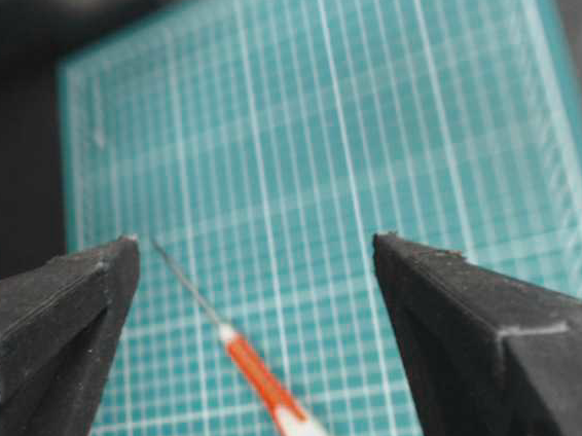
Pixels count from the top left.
Between pixel (264, 183) and pixel (571, 269), which is at greater depth? Answer in a sentence.
Comparing how far pixel (264, 183) and pixel (571, 269) are from the camera, the farther is pixel (264, 183).
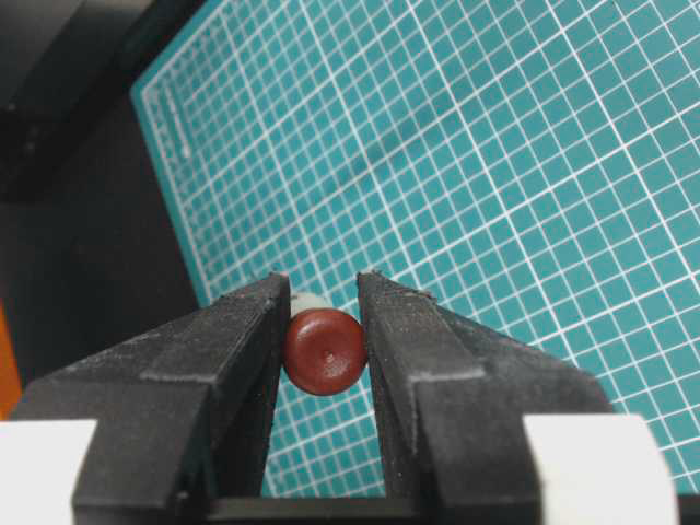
Between pixel (148, 170) and the round red butt @ (325, 350), which is at greater depth? Answer in a sentence.
Comparing how far pixel (148, 170) and the round red butt @ (325, 350) are from the camera, the farther is pixel (148, 170).
